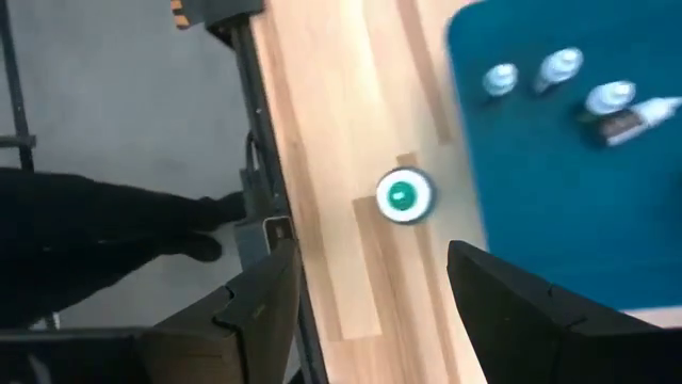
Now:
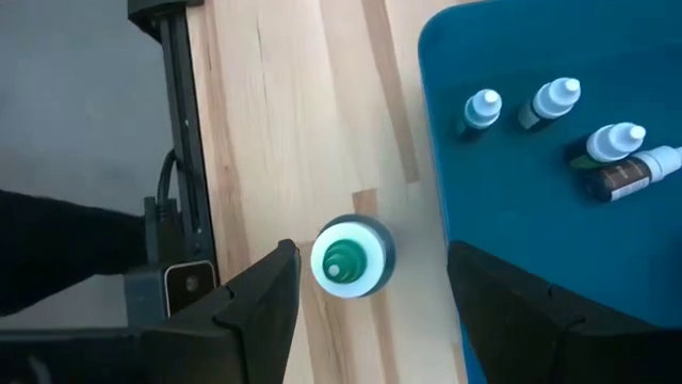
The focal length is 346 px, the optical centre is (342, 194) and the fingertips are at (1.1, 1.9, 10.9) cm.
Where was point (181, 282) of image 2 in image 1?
[273, 231]
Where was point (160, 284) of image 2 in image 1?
[261, 231]
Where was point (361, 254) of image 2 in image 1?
[413, 192]
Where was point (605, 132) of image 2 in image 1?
[598, 91]
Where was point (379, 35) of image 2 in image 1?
[412, 25]
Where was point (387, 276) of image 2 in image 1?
[430, 208]
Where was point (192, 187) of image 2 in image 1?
[267, 161]
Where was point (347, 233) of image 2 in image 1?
[402, 177]
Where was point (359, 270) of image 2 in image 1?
[412, 202]
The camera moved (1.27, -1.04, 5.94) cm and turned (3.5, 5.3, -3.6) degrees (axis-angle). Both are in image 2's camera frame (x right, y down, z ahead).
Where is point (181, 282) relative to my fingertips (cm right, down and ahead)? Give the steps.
Match in image 1: (273, 231)
Lens distortion: small
Without the rotation = (273, 231) rotated by (-3.5, -5.3, 3.6) degrees = (235, 248)
Disparity in x = 235 - 181 = 54 px
Pixels from centre = 235 - 342 = -107 px
Depth = (focal length · move right - pixels from centre · move ahead) / disparity = (346 · 1.27 - (-107) · 5.94) / 54 = (439.42 - (-635.58)) / 54 = 1075 / 54 = 19.9 cm
Right of the camera = (x - centre x) · depth / focal length = (181 - 342) · 19.9 / 346 = -9.3 cm
Down from the camera = (y - centre y) · depth / focal length = (282 - 194) · 19.9 / 346 = 5.1 cm
From the fingertips = (right, down, depth) - fingertips = (-9.3, 5.1, 19.9) - (1.1, 1.9, 10.9) = (-10.4, 3.2, 9.0) cm
Is that point where the fingertips would close? no
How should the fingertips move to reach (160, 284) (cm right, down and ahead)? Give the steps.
Match in image 1: (261, 231)
Lens distortion: small
Without the rotation = (261, 231) rotated by (-3.5, -5.3, 3.6) degrees = (223, 247)
Disparity in x = 223 - 160 = 63 px
Pixels from centre = 223 - 342 = -119 px
Depth = (focal length · move right - pixels from centre · move ahead) / disparity = (346 · 1.27 - (-119) · 5.94) / 63 = (439.42 - (-706.86)) / 63 = 1146.28 / 63 = 18.2 cm
Right of the camera = (x - centre x) · depth / focal length = (160 - 342) · 18.2 / 346 = -9.6 cm
Down from the camera = (y - centre y) · depth / focal length = (284 - 194) · 18.2 / 346 = 4.7 cm
From the fingertips = (right, down, depth) - fingertips = (-9.6, 4.7, 18.2) - (1.1, 1.9, 10.9) = (-10.7, 2.8, 7.3) cm
Is that point where the fingertips would close? no
